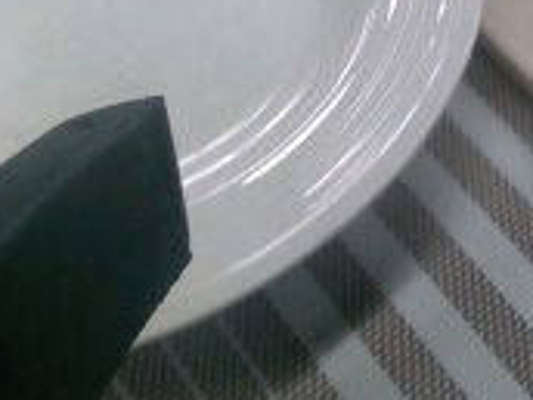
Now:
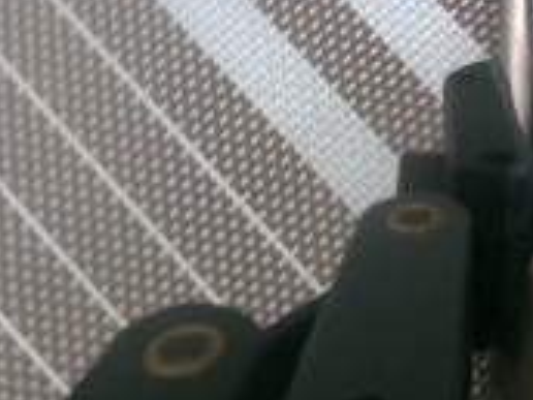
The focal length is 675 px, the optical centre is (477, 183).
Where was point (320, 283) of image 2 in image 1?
out of view
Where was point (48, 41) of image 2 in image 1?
out of view
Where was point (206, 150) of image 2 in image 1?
out of view
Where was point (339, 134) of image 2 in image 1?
out of view
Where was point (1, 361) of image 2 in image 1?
out of view
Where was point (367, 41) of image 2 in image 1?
out of view
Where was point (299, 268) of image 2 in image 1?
out of view
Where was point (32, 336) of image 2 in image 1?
out of view
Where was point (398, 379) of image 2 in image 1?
on the gripper
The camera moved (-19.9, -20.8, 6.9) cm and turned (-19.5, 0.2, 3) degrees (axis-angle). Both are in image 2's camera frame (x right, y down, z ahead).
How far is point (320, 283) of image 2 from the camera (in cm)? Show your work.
In image 1: out of view, so can't triangulate
Estimated depth ≈ 10.5 cm
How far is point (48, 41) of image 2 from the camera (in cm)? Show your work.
In image 1: out of view, so can't triangulate
Estimated depth ≈ 10.8 cm
